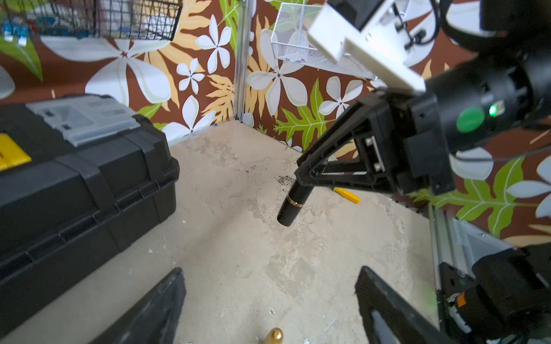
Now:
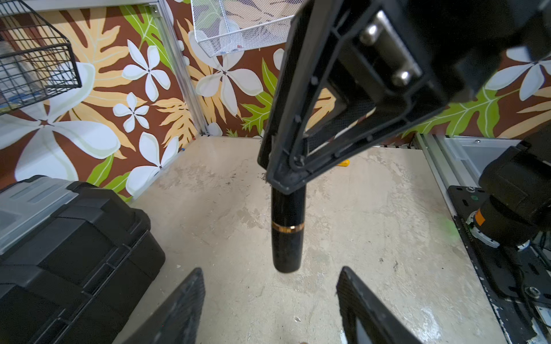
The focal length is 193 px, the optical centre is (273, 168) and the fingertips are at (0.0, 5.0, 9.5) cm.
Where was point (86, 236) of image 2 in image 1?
[135, 162]
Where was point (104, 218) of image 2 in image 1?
[152, 153]
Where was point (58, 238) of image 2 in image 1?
[118, 153]
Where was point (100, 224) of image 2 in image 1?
[148, 156]
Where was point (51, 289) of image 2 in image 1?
[98, 190]
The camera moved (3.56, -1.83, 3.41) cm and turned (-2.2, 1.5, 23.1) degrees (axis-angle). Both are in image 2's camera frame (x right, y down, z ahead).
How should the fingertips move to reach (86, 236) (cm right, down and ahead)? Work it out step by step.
Match in image 1: (135, 162)
Lens distortion: small
With the camera's turn undone = (135, 162) rotated by (2.2, -1.5, -23.1) degrees = (135, 211)
Disparity in x = 135 - 86 = 49 px
Pixels from centre = 135 - 273 = -138 px
Depth = (focal length * move right - pixels from centre * move ahead) / disparity = (193 * 3.56 - (-138) * 3.41) / 49 = (687.08 - (-470.58)) / 49 = 1157.66 / 49 = 23.6 cm
Right of the camera ~ -22.9 cm
Down from the camera ~ 7.9 cm
Offset = (right, down, depth) - fingertips = (-22.9, 7.9, 23.6) - (0.0, 5.0, 9.5) = (-22.9, 2.9, 14.1) cm
Would the fingertips close on that exact spot? no
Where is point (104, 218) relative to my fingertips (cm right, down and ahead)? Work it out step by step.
Match in image 1: (152, 153)
Lens distortion: small
With the camera's turn undone = (152, 153) rotated by (2.2, -1.5, -23.1) degrees = (148, 196)
Disparity in x = 148 - 104 = 44 px
Pixels from centre = 148 - 273 = -125 px
Depth = (focal length * move right - pixels from centre * move ahead) / disparity = (193 * 3.56 - (-125) * 3.41) / 44 = (687.08 - (-426.25)) / 44 = 1113.33 / 44 = 25.3 cm
Right of the camera ~ -22.2 cm
Down from the camera ~ 6.1 cm
Offset = (right, down, depth) - fingertips = (-22.2, 6.1, 25.3) - (0.0, 5.0, 9.5) = (-22.2, 1.1, 15.8) cm
Would the fingertips close on that exact spot? no
